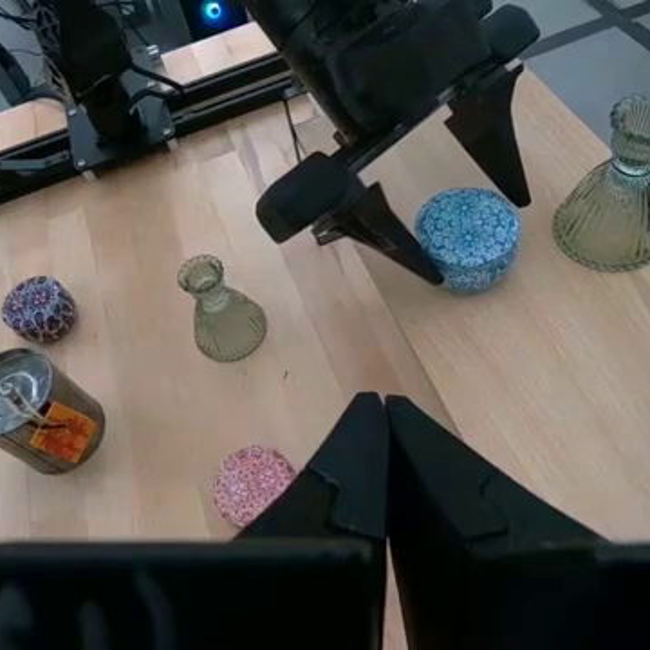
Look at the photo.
the blue patterned candle holder at (468, 219)_width (cm): 5.9
sensor-to-blue patterned candle holder at (468, 219) distance (cm): 34.9
